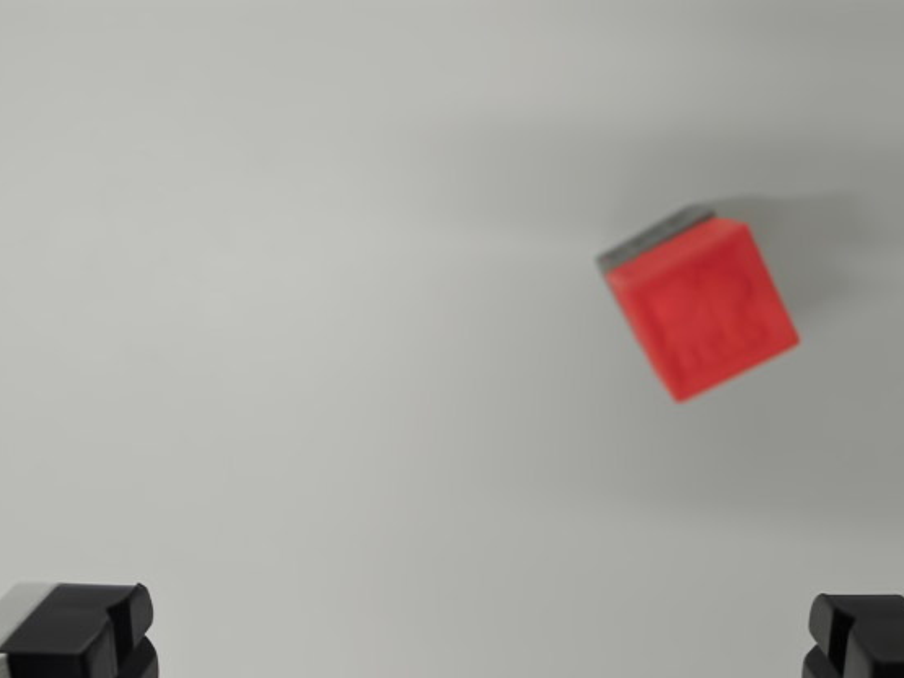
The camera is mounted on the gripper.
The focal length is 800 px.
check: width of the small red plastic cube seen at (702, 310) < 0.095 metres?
yep

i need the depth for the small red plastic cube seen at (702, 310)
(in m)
0.332 metres

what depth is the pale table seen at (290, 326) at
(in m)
0.442 metres

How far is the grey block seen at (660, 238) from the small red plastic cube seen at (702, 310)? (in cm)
6.0 centimetres

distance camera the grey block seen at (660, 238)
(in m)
0.377 metres

